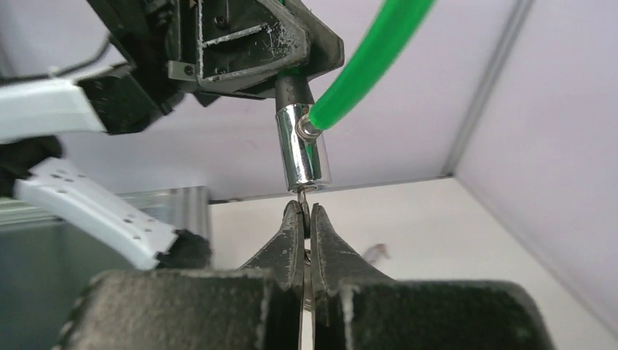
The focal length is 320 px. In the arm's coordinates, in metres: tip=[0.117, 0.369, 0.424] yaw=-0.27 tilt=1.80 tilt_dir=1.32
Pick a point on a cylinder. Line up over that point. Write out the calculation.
Cylinder: pixel (303, 154)
Going straight down, the gripper lands at: (308, 210)
Offset right in the picture ~ -0.004 m
Offset up in the picture ~ 0.008 m
Picture right, in the arm's axes = (cos(yaw), sin(yaw)) = (cos(-0.27), sin(-0.27)) = (0.964, -0.267)
Picture up, in the arm's axes = (-sin(yaw), cos(yaw)) = (0.267, 0.964)
Move = offset right * picture right + offset up * picture up = -0.004 * (0.964, -0.267) + 0.008 * (0.267, 0.964) = (-0.002, 0.009) m
Target = tip + move = (0.117, 0.369) + (-0.002, 0.009) = (0.115, 0.378) m
Length of the move = sqrt((-0.002)**2 + 0.009**2) = 0.009 m
Lined up before the move (within 0.02 m)? 0.009 < 0.02, so yes
